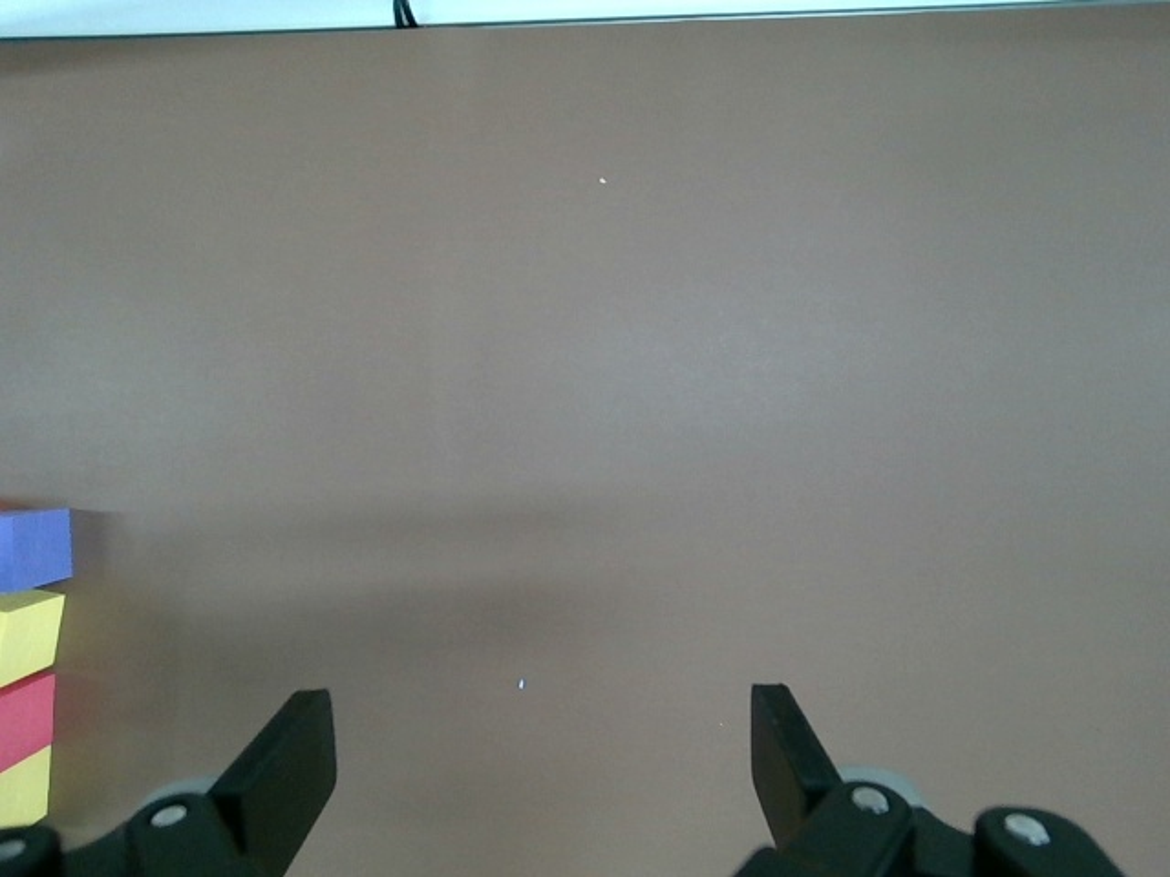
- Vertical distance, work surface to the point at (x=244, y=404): 0.00 m
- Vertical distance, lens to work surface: 0.59 m
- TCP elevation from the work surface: 0.43 m
